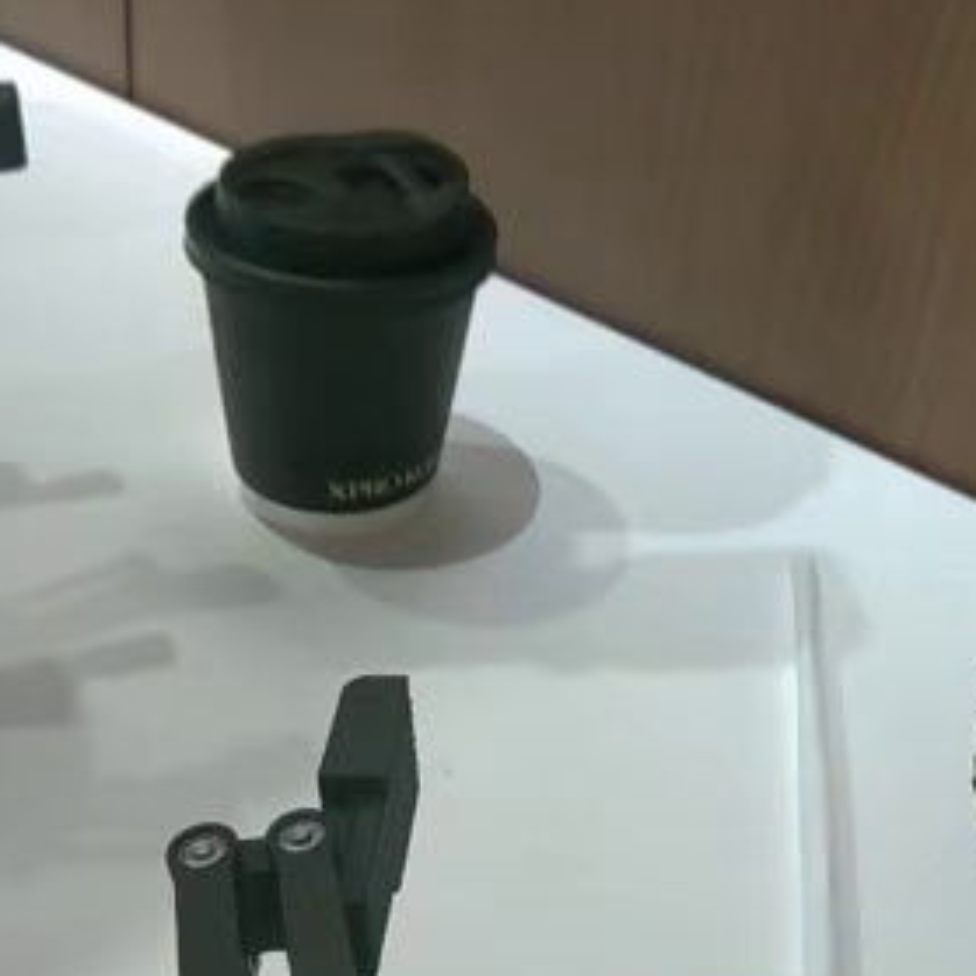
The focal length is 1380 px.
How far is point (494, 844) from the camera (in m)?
0.335
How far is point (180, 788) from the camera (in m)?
0.335
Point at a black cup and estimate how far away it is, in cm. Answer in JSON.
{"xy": [344, 250], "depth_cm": 36.5}
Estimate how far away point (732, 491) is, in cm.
47.8
